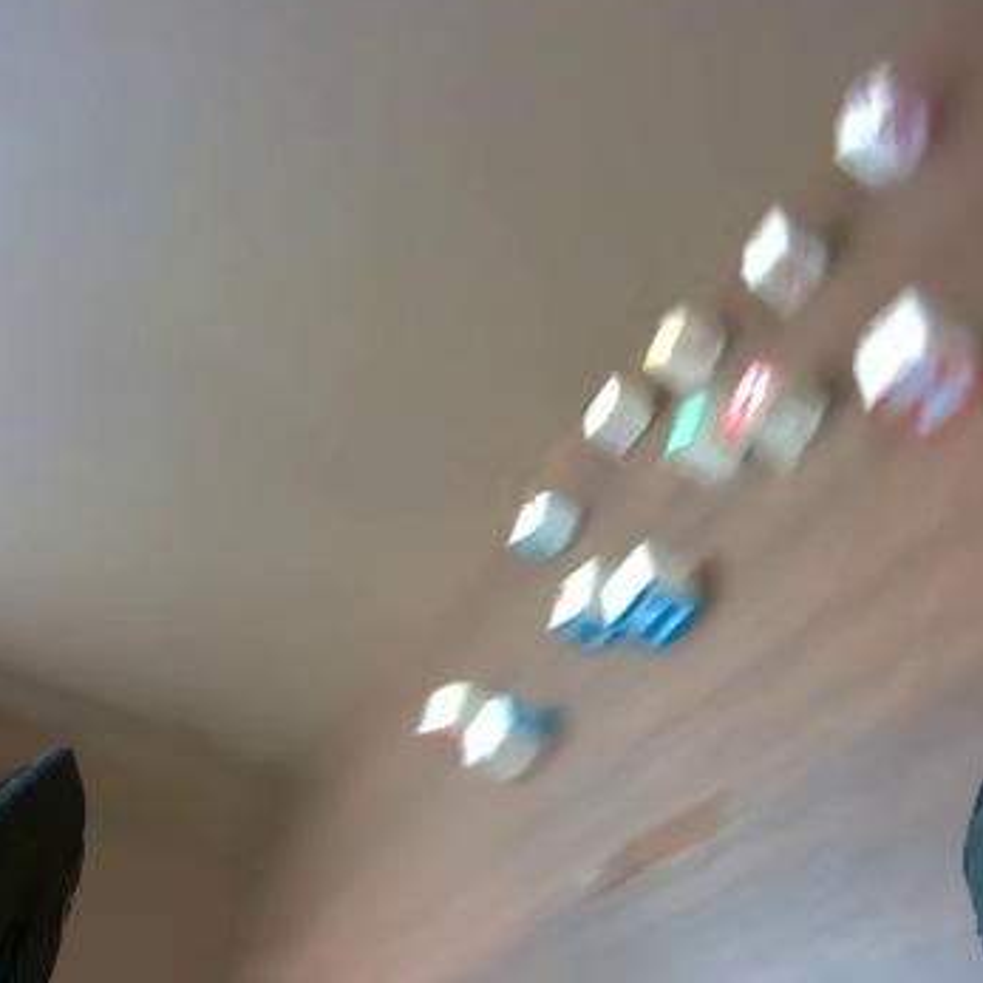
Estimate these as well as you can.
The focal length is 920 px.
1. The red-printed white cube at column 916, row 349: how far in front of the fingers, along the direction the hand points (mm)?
237 millimetres
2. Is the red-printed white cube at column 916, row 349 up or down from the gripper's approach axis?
down
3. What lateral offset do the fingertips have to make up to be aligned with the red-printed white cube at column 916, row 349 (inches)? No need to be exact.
5 inches right
